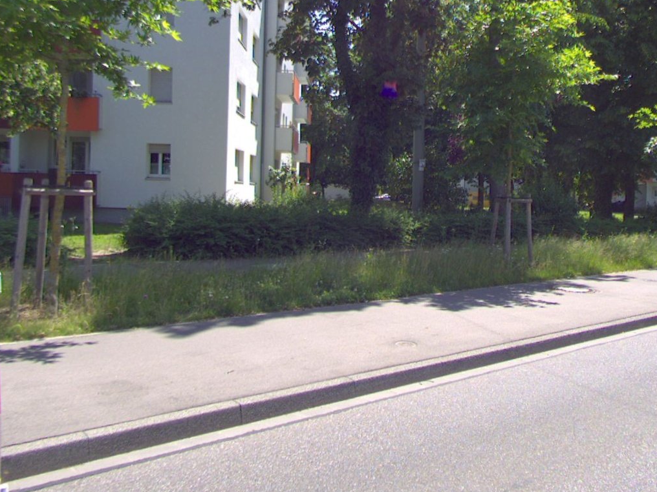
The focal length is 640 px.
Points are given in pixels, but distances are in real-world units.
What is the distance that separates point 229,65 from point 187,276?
1634 centimetres

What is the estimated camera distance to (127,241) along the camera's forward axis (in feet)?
45.0

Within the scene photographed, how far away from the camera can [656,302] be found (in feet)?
28.4

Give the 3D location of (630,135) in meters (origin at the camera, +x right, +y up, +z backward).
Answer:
(10.82, 3.82, -22.49)

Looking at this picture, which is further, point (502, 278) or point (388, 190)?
point (388, 190)

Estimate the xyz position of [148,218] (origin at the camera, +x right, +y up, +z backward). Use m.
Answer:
(-3.52, 0.53, -12.69)

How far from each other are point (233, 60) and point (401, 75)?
11.6m

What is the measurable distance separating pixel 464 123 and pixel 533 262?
9.23 feet

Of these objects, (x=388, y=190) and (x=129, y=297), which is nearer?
(x=129, y=297)

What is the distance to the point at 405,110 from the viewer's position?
46.8ft

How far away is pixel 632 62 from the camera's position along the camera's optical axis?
21534 mm

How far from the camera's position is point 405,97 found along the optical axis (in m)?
14.7

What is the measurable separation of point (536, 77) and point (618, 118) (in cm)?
1365

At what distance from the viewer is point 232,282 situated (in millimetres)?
8279

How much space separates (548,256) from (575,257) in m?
0.67

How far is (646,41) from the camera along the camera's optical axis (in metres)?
21.1

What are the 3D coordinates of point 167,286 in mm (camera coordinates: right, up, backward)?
(-1829, -430, -7390)

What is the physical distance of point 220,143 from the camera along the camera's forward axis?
22.8m

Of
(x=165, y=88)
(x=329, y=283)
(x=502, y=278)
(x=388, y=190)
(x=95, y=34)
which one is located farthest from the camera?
(x=165, y=88)

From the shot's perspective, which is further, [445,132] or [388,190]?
[388,190]

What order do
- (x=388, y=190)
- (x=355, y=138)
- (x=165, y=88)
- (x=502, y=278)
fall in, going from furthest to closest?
(x=165, y=88)
(x=388, y=190)
(x=355, y=138)
(x=502, y=278)

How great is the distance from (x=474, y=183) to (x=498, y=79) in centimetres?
756

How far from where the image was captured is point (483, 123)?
34.1 ft
